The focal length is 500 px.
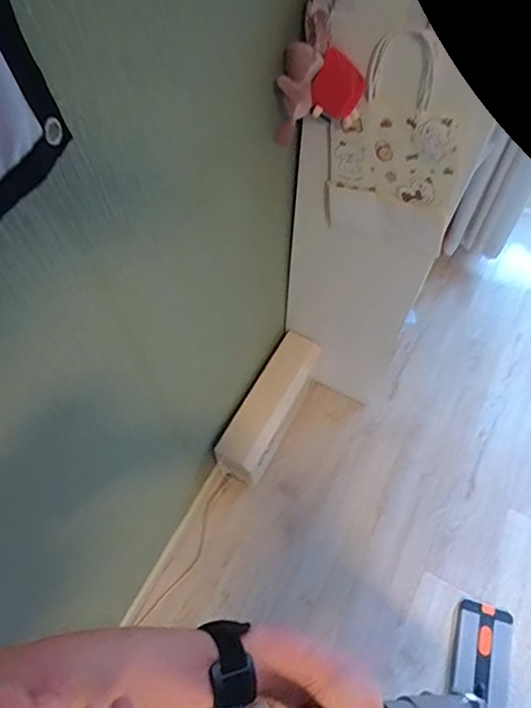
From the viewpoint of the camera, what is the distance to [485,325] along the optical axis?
163.4 centimetres

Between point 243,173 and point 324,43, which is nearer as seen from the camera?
point 324,43

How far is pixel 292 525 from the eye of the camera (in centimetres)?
129.8

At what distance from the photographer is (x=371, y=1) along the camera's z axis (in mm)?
630

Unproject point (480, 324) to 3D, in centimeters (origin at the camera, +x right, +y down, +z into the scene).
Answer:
(71.0, -9.7, 163.8)

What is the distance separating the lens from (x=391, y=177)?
0.803m

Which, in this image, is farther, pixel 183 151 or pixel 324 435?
pixel 324 435

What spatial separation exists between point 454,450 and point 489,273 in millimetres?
641

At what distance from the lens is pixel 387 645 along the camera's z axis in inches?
46.04

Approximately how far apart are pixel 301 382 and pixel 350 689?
88.7 centimetres

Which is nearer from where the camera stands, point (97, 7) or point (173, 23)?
point (97, 7)

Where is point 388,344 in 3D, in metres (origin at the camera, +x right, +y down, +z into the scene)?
(0.285, -0.023, 1.150)

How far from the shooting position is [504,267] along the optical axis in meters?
1.843

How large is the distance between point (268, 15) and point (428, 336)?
3.885 ft

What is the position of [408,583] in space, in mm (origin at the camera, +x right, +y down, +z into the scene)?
(356, 573, 1236)

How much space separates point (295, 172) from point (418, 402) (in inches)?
33.61

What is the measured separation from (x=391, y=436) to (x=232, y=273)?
75.6 cm

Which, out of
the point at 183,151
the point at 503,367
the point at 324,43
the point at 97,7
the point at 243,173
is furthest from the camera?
the point at 503,367

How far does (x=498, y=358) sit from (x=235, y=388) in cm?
89.7

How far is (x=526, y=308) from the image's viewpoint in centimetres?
163.8

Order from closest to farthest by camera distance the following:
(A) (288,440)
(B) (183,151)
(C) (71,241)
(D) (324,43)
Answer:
(C) (71,241) < (B) (183,151) < (D) (324,43) < (A) (288,440)

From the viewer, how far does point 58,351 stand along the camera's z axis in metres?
0.516

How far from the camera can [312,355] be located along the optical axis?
1291 mm
